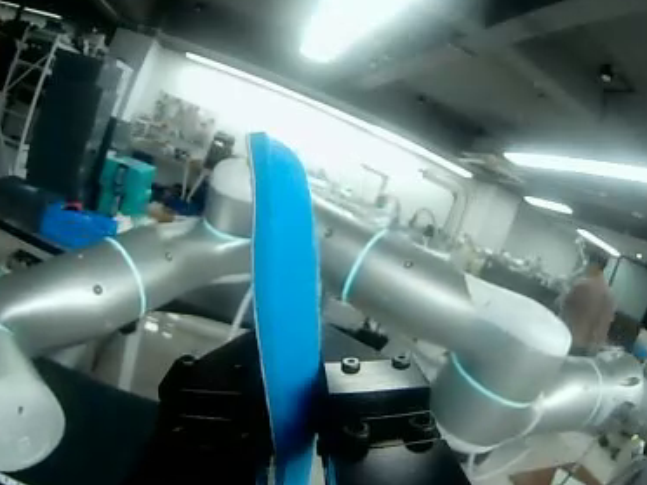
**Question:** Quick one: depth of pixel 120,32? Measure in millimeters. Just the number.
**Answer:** 4823

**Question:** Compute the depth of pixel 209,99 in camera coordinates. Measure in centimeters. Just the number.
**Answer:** 536.9

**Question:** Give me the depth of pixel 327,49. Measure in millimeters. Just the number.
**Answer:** 3555

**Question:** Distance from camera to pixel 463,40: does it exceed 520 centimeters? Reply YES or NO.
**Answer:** NO

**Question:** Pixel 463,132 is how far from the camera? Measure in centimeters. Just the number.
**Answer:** 548.1

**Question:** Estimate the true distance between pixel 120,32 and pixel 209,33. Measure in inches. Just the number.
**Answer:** 67.2

